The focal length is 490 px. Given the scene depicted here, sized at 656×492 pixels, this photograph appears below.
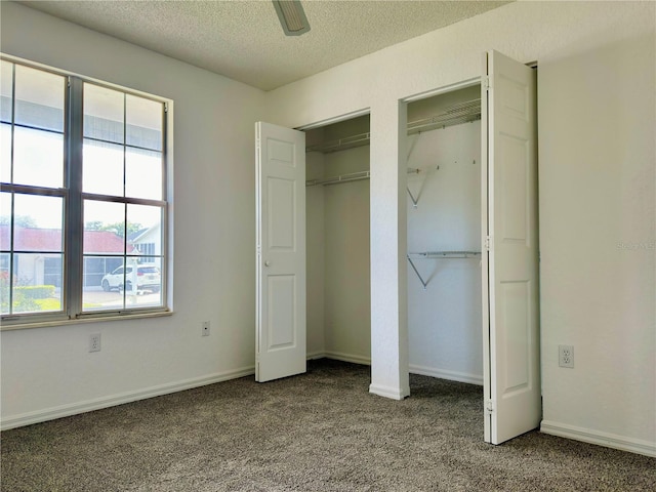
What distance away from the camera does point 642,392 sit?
2.51 meters

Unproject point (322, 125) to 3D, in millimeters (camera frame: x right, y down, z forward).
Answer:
(-49, -1047, 4254)

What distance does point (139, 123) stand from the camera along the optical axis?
3.70 metres

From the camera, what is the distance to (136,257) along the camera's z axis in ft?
12.0

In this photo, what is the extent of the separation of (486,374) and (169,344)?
237 centimetres

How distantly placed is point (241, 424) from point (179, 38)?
106 inches

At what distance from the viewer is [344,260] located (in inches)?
197

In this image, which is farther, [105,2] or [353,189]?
[353,189]

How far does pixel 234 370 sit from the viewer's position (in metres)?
4.21

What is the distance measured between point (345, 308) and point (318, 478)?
281cm

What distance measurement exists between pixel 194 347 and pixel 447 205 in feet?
7.93

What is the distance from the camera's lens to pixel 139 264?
12.1 ft

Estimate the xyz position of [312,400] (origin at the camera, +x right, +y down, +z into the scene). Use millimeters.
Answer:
(-113, 1101, 3492)

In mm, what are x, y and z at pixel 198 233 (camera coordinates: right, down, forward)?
(-1061, -105, 4004)

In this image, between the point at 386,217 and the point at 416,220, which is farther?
the point at 416,220

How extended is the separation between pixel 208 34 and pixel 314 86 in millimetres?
1061

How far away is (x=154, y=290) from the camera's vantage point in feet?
12.4

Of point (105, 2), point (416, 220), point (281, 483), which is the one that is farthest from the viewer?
point (416, 220)

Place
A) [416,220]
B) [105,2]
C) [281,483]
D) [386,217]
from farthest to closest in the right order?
[416,220]
[386,217]
[105,2]
[281,483]

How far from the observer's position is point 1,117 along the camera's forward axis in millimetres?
2982

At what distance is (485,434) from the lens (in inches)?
104

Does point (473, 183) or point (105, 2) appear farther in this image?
point (473, 183)

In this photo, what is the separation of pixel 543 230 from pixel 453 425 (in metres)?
1.27
